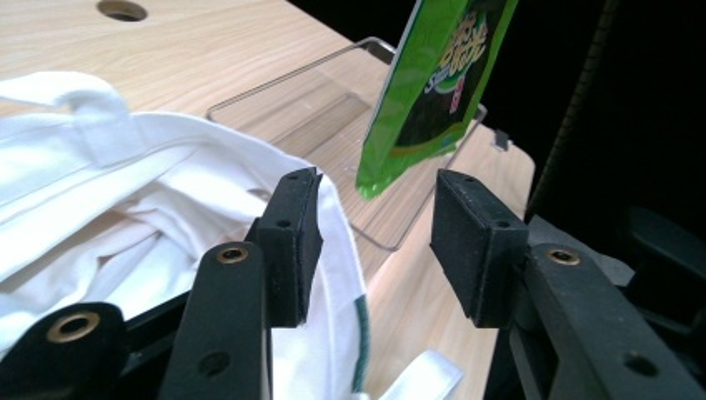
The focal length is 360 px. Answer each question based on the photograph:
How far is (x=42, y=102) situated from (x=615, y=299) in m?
0.205

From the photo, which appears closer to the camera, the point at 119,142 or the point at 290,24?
the point at 119,142

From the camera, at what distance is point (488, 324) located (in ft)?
0.283

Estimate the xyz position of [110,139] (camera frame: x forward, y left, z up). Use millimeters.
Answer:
(183, 123, 31)

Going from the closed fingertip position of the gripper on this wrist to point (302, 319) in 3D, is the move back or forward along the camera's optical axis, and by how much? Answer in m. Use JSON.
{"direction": "back", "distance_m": 0.025}

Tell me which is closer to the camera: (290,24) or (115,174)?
(115,174)

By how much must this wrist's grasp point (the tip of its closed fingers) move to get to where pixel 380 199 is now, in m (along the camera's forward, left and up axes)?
(0.251, -0.018, 0.003)

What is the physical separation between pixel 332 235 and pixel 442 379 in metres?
0.102

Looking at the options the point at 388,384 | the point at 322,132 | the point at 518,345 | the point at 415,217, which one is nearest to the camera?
the point at 518,345

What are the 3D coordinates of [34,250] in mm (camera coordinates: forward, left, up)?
(174, 155, -25)

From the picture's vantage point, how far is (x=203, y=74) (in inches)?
15.30

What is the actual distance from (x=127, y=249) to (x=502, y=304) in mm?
225

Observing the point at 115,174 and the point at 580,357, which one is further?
the point at 115,174

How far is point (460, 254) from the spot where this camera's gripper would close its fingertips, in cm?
2.9

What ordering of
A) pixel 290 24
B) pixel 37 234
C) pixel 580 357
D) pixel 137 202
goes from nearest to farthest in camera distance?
pixel 580 357
pixel 37 234
pixel 137 202
pixel 290 24

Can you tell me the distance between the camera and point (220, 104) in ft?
1.205

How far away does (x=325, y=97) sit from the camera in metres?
0.444

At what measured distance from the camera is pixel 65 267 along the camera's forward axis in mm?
201

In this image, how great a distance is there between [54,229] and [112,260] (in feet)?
0.145

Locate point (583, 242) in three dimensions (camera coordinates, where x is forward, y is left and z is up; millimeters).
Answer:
(1305, -838, -153)

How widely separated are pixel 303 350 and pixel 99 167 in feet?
0.491

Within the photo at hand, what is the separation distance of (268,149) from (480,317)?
147 millimetres

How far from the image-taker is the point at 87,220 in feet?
0.621

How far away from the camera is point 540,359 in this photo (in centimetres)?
6.9

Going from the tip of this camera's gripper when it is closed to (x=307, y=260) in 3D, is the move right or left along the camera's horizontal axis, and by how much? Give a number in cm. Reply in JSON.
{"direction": "left", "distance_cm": 2.1}

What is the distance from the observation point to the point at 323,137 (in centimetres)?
39.3

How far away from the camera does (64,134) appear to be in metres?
0.173
